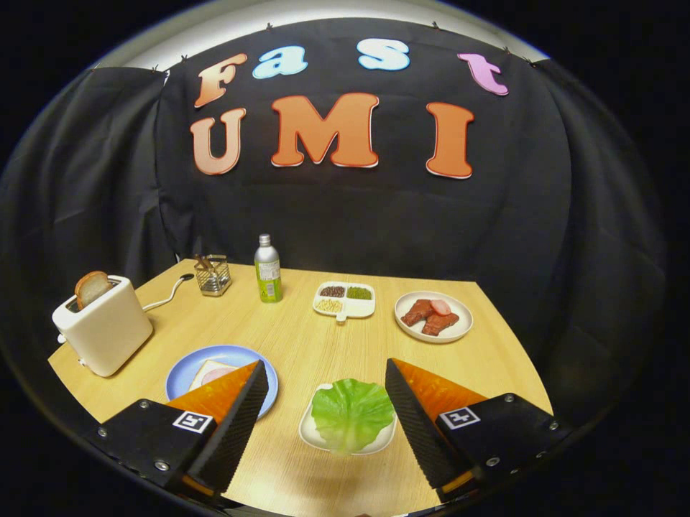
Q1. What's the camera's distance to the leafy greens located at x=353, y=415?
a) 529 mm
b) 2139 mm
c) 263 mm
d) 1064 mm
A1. c) 263 mm

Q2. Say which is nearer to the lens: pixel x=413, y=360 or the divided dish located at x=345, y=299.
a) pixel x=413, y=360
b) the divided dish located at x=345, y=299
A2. a) pixel x=413, y=360

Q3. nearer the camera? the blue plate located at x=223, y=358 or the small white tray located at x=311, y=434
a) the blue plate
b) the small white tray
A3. b) the small white tray

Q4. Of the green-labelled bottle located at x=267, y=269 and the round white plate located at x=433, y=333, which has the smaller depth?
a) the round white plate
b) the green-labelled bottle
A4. a) the round white plate

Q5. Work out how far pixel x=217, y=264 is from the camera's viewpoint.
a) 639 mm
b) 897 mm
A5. a) 639 mm

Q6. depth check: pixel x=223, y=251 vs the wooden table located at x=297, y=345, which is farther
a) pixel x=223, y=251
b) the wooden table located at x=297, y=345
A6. a) pixel x=223, y=251

